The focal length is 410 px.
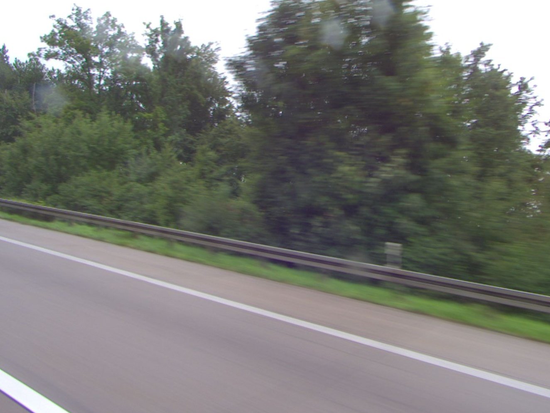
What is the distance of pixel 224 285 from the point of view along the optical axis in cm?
878

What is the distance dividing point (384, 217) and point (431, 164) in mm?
2795

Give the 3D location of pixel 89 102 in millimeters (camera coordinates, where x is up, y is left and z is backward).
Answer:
(9607, 17889, -41841)

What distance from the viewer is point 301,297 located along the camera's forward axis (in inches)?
329

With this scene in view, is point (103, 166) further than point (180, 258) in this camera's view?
Yes

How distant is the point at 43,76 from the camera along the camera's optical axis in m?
13.6

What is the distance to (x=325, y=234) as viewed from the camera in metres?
13.6

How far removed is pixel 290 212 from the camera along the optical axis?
47.9 ft

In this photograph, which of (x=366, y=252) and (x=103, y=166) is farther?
(x=103, y=166)

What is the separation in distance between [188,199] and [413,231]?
36.5ft

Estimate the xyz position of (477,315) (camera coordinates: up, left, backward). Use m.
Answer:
(-2.13, -4.11, -7.94)

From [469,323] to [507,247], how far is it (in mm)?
4609

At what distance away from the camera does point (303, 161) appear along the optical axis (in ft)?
46.9

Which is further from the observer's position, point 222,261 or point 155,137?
point 155,137

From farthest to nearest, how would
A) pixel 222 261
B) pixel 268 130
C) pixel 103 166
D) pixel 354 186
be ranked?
pixel 103 166 > pixel 268 130 > pixel 354 186 > pixel 222 261

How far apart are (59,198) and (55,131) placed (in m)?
7.33

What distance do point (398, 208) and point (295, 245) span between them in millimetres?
3689

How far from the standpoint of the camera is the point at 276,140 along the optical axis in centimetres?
1538

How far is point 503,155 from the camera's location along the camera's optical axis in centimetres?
3000

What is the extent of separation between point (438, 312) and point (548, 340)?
196 centimetres

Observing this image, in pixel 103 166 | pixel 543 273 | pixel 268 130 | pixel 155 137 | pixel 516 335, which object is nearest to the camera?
pixel 516 335

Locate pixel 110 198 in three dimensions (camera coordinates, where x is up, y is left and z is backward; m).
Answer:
(0.40, 8.70, -22.61)

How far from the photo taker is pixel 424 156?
14.1 m
